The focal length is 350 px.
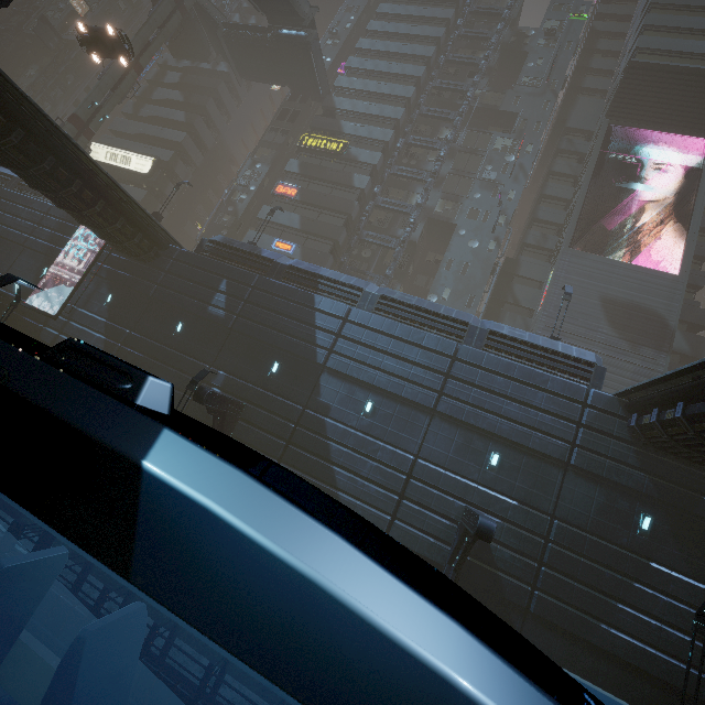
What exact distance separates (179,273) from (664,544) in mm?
27303

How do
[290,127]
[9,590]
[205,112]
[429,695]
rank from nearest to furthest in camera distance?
[429,695], [9,590], [290,127], [205,112]

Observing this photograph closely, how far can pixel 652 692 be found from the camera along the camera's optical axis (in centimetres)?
1266

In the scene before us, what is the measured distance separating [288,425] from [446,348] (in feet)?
28.9

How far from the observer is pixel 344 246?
3381 centimetres

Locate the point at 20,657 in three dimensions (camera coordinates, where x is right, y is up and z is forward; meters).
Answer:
(-1.89, -1.73, 2.01)

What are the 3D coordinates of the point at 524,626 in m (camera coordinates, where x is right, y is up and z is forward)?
(6.76, -10.74, 13.83)

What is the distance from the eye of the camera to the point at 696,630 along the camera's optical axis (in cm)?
933

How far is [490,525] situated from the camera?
11.8 meters

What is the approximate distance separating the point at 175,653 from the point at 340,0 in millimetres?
77845

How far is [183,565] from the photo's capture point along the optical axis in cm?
72

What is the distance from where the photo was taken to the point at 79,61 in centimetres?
5628

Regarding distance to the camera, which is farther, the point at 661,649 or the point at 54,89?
the point at 54,89

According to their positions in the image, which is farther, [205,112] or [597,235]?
[597,235]

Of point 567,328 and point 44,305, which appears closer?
point 44,305

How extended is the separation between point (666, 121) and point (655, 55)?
226 inches

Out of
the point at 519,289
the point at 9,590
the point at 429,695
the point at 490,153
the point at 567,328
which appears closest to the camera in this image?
the point at 429,695

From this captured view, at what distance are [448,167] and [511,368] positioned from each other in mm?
27945

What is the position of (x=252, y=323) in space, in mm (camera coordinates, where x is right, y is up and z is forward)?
(-5603, 1641, 19812)

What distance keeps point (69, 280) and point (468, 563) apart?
28.4m

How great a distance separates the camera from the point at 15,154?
14672 millimetres

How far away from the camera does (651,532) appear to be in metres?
14.1

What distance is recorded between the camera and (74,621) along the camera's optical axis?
629 centimetres
